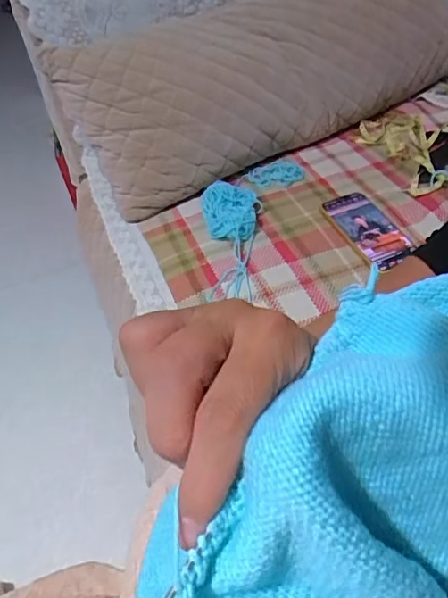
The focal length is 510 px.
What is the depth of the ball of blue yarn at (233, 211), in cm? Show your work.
Opposite edges: (229, 183), (229, 241)
True size ≈ 8.6 cm
Size in the image = 241 - 183 = 58 px
Distance = focal length × true size / size in the image = 510 × 8.6 / 58 = 75.6 cm
